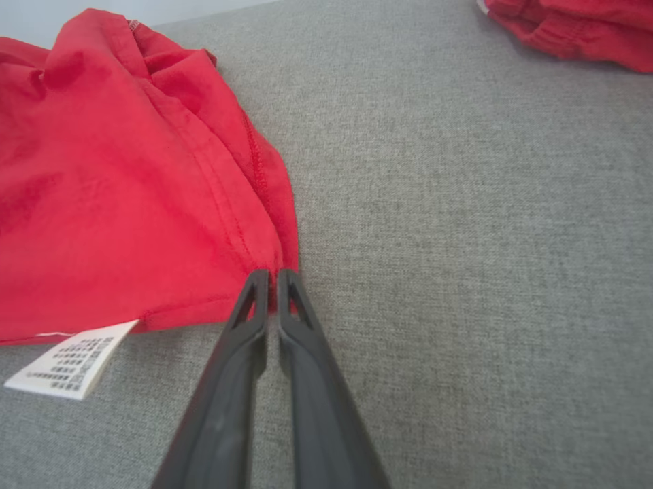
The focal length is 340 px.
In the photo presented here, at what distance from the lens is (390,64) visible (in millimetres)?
197

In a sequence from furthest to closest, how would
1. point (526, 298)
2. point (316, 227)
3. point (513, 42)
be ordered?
point (513, 42), point (316, 227), point (526, 298)

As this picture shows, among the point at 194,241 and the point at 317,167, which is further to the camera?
the point at 317,167

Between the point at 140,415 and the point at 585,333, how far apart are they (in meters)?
0.161

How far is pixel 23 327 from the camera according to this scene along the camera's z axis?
136 millimetres

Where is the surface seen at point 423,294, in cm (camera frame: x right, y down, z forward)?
(3.5, 1.8, 12.9)

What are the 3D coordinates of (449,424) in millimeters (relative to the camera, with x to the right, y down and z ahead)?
(38, 56, 109)

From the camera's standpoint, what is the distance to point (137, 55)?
0.196 meters

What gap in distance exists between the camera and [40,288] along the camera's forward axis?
140 mm

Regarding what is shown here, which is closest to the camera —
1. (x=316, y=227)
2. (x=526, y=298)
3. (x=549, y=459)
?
(x=549, y=459)

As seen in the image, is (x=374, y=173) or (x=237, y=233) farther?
(x=374, y=173)

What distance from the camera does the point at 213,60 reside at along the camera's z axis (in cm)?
21.0

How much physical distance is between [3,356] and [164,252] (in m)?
0.097

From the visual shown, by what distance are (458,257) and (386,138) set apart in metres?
0.069

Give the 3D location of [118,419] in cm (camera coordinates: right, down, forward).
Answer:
(-8.1, 6.9, 12.0)

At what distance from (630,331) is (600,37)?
0.451 feet

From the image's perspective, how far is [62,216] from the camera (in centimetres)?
15.3

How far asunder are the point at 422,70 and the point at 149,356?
20.0cm

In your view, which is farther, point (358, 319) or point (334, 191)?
point (334, 191)

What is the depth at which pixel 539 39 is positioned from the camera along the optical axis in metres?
0.173

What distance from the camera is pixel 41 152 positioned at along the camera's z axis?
168mm

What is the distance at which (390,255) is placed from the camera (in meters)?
0.137

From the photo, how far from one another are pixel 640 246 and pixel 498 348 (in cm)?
6.7
